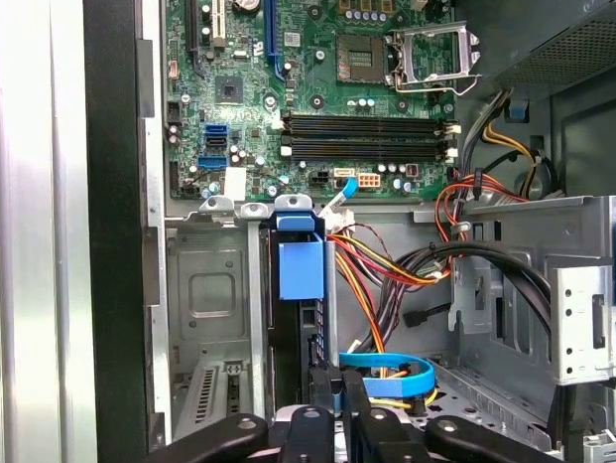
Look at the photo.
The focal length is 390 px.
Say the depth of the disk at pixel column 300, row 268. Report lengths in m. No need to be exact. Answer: About 0.18 m from the camera.
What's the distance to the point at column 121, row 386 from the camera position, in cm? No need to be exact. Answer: Approximately 15 cm.
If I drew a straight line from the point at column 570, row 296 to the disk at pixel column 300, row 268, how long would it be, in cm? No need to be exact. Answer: Approximately 14 cm.
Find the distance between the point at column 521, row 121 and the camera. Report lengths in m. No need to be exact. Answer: Around 0.37 m.
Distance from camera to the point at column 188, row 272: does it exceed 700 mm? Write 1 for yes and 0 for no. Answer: 0
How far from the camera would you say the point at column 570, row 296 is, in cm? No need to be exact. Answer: The point at column 570, row 296 sits about 20 cm away.
